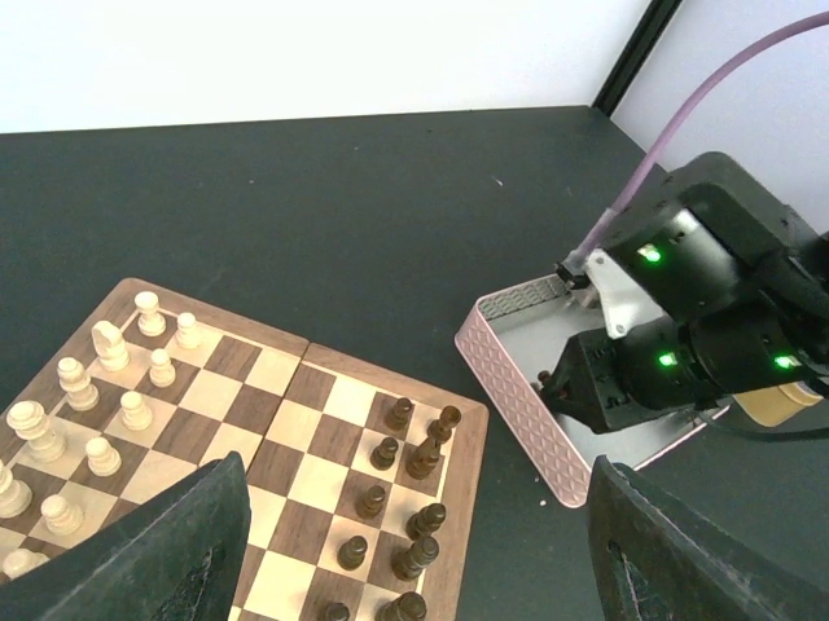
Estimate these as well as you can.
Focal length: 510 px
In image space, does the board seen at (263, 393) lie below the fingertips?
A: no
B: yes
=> A
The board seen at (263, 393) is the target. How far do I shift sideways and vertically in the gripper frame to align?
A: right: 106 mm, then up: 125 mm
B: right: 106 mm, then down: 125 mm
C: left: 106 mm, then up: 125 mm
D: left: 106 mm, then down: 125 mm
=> D
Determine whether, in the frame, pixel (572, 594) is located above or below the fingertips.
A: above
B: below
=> B
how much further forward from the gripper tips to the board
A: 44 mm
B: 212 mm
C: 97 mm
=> B
